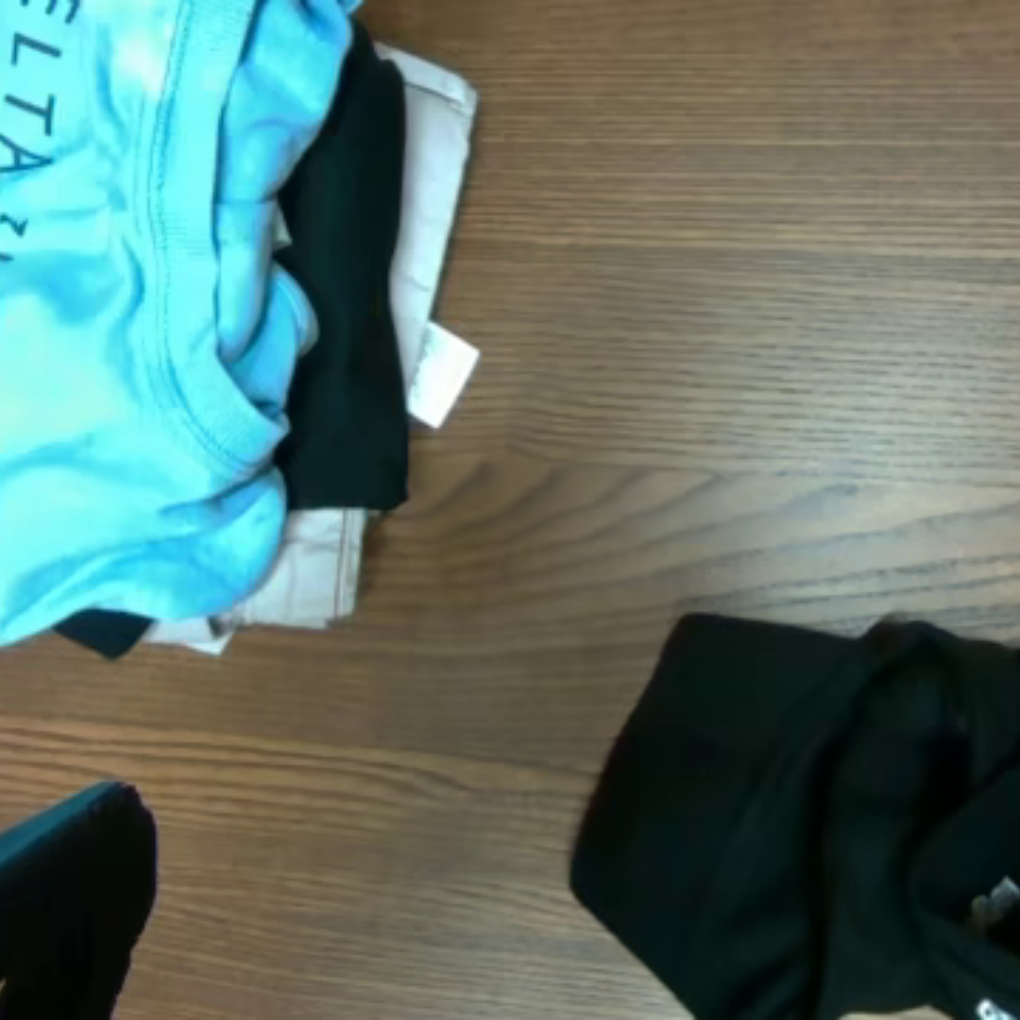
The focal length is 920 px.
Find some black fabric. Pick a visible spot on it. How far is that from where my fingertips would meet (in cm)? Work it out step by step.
Where the fingertips would meet: at (589, 838), depth ≈ 9.5 cm
Black fabric: at (341, 454), depth ≈ 32.0 cm
Ahead = object depth - fingertip depth = 32.0 - 9.5 = 22.5 cm
Right of the fingertips ≈ -8.8 cm
Down from the fingertips ≈ -5.4 cm
Distance = sqrt(ahead^2 + right^2 + down^2) = sqrt(22.5^2 + (-8.8)^2 + (-5.4)^2) = 24.8 cm
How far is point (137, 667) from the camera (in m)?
0.391
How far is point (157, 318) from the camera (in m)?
0.252
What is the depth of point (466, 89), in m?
0.352
